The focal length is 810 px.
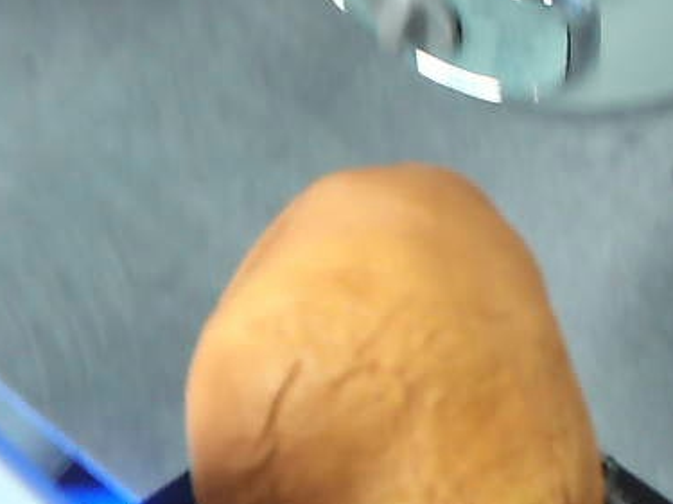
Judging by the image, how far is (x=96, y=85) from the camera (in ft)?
1.30

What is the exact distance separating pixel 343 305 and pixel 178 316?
0.29 metres

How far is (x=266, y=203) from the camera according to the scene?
374 millimetres

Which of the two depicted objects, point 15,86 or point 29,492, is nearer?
point 29,492

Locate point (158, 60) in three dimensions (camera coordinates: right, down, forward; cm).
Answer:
(-8.1, -8.8, 39.5)

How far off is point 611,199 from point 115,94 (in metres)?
0.23

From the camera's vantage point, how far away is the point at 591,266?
1.126 ft

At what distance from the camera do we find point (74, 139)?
0.39 metres

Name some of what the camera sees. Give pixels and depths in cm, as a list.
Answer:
- orange-brown potato [401, 479]: 8.7 cm

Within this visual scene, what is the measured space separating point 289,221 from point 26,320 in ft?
0.99

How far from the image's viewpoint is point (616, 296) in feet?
1.11

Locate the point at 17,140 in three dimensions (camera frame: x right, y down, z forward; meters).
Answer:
(-0.146, -0.050, 0.399)

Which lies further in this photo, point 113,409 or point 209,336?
point 113,409

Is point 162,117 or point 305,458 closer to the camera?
point 305,458

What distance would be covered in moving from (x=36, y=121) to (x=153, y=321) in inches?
4.36

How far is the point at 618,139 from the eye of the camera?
0.35 metres

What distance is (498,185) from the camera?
1.173 ft

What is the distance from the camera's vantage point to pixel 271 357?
3.62 inches
